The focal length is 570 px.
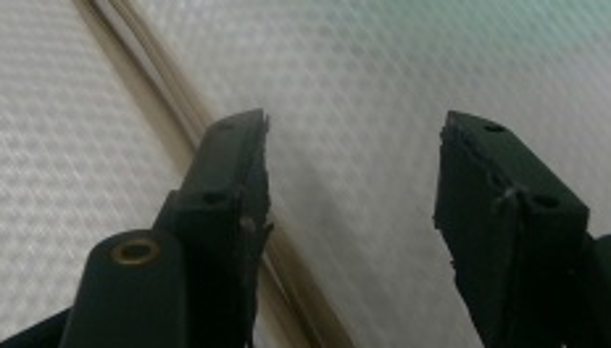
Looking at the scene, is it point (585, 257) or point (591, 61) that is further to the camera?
point (591, 61)

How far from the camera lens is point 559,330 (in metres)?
0.077

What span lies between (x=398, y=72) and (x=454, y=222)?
55mm

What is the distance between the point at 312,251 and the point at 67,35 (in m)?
0.086

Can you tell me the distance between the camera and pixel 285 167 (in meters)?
0.131

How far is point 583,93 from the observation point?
0.489 feet

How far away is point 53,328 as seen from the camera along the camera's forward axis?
2.62 inches

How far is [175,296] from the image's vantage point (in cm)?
6.3

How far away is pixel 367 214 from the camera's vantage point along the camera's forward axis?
13.1 centimetres

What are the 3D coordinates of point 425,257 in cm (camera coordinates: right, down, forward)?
(2.6, 1.8, 12.5)

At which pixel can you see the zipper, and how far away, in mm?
(138,32), 142 mm

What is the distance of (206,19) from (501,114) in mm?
78

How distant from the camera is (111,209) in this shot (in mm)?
133

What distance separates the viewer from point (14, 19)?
0.149m

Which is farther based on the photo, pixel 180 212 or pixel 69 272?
pixel 69 272

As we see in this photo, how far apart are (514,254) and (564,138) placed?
0.084 meters

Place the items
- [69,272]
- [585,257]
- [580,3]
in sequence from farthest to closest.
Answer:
[580,3]
[69,272]
[585,257]

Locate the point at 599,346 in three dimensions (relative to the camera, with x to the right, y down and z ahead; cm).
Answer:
(3.3, 1.9, 6.6)
